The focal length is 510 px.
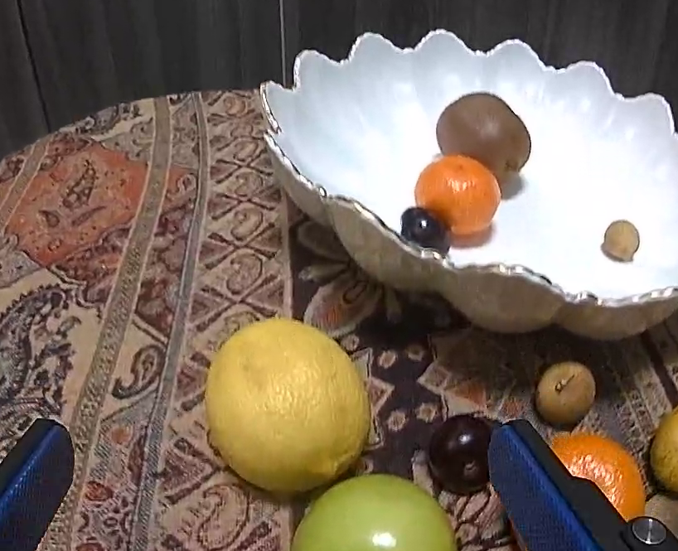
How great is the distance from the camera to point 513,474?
0.329ft

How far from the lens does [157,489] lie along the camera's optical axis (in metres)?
0.16

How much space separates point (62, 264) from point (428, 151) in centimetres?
24.2

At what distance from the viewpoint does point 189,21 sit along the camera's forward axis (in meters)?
0.66

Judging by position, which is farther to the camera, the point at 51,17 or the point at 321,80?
the point at 51,17

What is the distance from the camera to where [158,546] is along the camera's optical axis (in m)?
0.15

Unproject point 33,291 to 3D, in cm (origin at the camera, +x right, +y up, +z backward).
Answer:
(-15.8, -0.8, -23.1)

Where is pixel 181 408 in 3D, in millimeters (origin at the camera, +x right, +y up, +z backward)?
(-61, -53, -190)

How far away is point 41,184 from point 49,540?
0.25 meters

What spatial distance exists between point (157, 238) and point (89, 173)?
101 millimetres

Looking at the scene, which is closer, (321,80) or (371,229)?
(371,229)

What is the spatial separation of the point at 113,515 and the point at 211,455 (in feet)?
0.14

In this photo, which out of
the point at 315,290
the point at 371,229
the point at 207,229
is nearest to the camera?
the point at 371,229

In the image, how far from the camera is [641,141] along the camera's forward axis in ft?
0.99

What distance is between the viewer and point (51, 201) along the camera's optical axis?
11.50 inches

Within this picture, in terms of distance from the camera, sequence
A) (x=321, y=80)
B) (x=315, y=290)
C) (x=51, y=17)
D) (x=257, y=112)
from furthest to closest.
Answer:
(x=51, y=17)
(x=257, y=112)
(x=321, y=80)
(x=315, y=290)

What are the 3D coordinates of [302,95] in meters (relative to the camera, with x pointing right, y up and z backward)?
(-0.021, 0.110, -0.297)

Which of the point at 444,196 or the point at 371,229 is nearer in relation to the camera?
the point at 371,229

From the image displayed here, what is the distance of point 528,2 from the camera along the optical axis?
0.69 meters

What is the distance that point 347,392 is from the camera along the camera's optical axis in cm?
15.3

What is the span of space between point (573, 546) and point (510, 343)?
0.532ft

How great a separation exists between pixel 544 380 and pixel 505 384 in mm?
22

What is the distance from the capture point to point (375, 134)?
33.5cm
